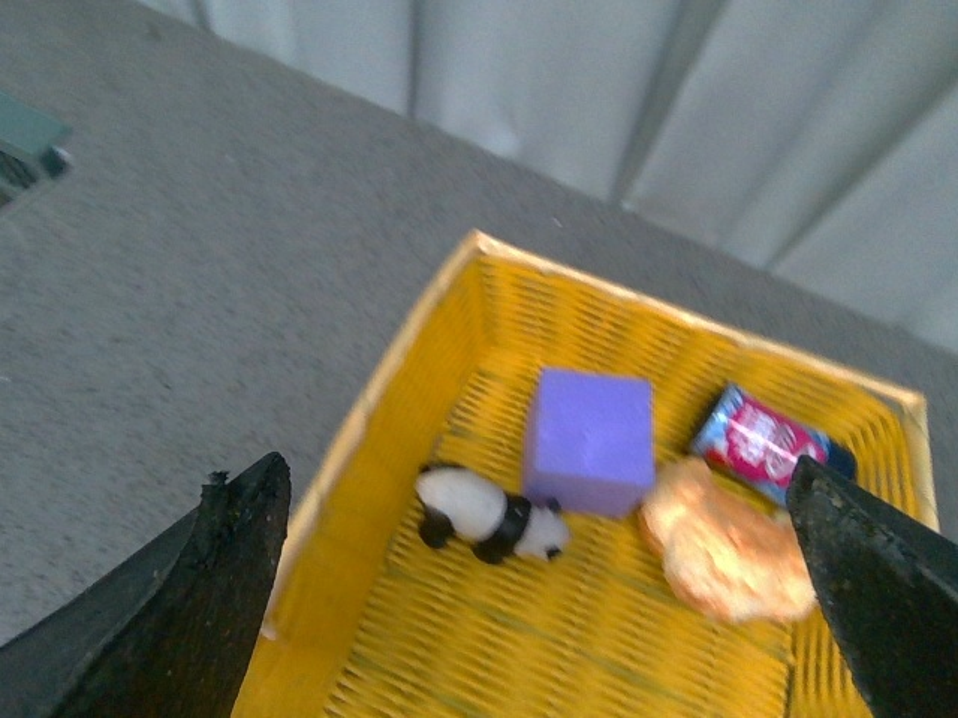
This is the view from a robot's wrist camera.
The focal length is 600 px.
the toy panda at [464, 504] offset from the fingertips along pointing direction ... 13.9 cm.
the toy panda at [464, 504] lateral position vs fingertips ... 1.7 cm left.
gripper-frame vertical shift to the toy panda at [464, 504] ... 13.5 cm down.
